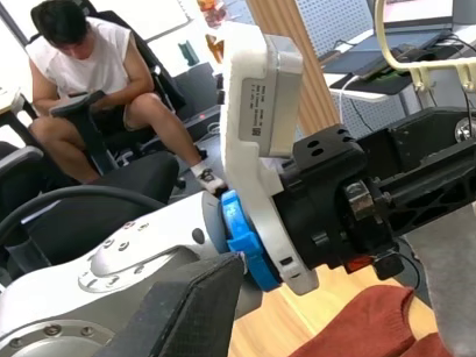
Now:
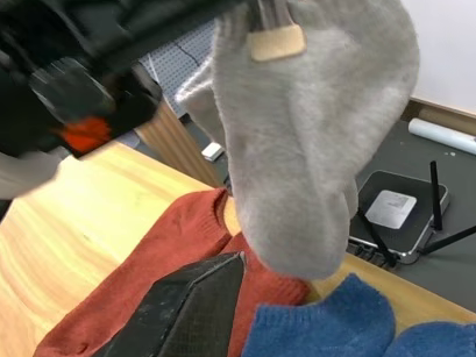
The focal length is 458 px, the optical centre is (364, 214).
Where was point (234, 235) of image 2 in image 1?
[418, 338]
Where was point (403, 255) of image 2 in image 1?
out of view
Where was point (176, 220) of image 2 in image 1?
[365, 308]
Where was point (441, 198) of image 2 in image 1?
out of view
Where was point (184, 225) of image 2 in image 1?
[372, 315]
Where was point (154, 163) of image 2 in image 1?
hidden
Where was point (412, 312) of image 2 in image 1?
out of view
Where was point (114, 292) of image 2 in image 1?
out of view
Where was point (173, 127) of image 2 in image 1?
hidden
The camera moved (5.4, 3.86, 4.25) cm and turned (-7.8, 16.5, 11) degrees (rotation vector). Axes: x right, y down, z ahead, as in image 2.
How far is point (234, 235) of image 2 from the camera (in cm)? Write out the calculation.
In image 1: (418, 338)
Lens distortion: small
Without the rotation = (418, 338) rotated by (7.8, -16.5, -11) degrees = (302, 274)
Disparity in x = 302 - 234 = 68 px
Pixels from centre = 302 - 364 = -62 px
Depth = (focal length × move right - pixels from centre × move ahead) / disparity = (458 × 5.4 - (-62) × 4.25) / 68 = (2473.2 - (-263.5)) / 68 = 2736.7 / 68 = 40.2 cm
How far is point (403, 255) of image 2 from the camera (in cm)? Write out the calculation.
In image 1: out of view, so can't triangulate
Depth by eye ≈ 107.0 cm
